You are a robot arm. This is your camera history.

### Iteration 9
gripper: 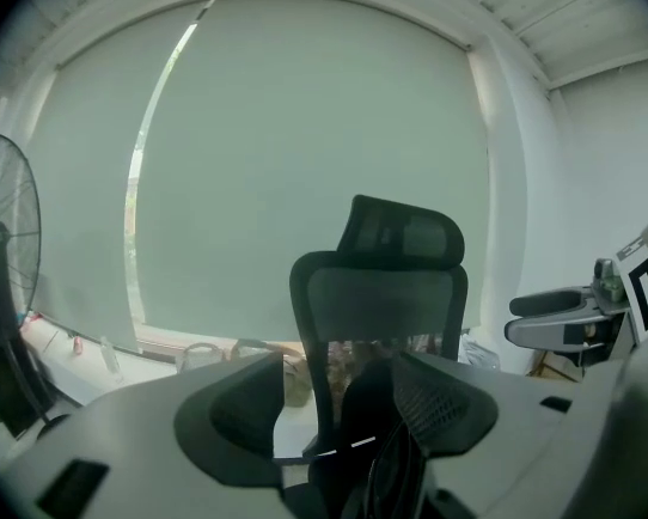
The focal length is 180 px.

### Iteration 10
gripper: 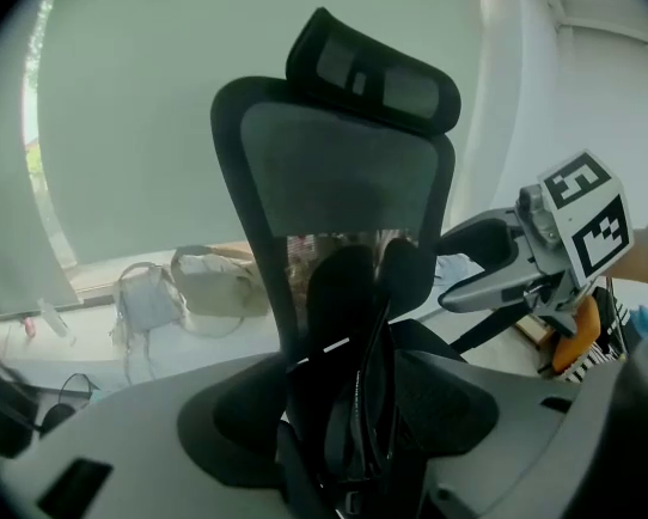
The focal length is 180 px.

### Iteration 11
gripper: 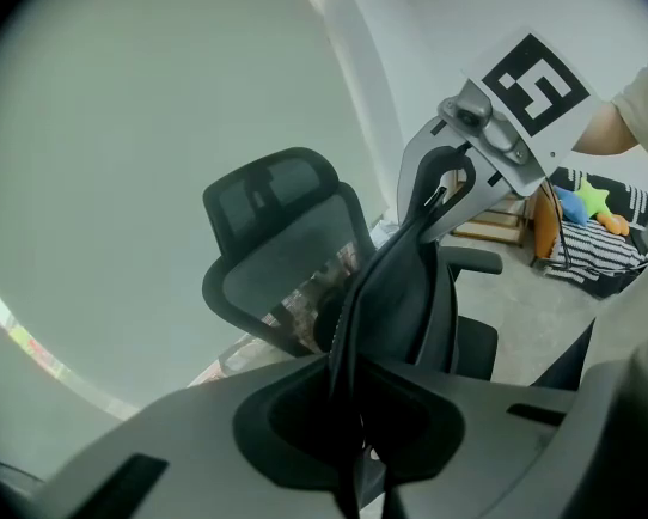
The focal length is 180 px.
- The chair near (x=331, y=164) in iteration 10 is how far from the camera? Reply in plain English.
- 293 millimetres or so.
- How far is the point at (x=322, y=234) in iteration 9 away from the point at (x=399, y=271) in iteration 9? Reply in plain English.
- About 344 millimetres, straight-line.
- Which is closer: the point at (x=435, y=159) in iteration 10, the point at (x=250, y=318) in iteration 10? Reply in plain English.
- I'd say the point at (x=435, y=159) in iteration 10.
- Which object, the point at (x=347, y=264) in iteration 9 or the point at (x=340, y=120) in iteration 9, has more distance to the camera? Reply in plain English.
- I think the point at (x=340, y=120) in iteration 9.
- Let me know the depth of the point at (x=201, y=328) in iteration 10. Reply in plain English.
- 563 millimetres, roughly.
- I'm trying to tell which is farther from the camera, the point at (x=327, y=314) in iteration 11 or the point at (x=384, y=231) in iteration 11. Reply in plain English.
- I'd go with the point at (x=384, y=231) in iteration 11.
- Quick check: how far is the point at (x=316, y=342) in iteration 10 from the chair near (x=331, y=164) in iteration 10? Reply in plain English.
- Approximately 340 millimetres.
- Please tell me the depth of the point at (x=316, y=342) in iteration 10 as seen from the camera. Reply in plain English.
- That's 350 millimetres.
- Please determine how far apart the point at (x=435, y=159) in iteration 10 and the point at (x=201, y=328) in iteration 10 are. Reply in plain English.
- Just about 888 millimetres.
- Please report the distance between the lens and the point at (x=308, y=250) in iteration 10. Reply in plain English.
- 307 millimetres from the camera.
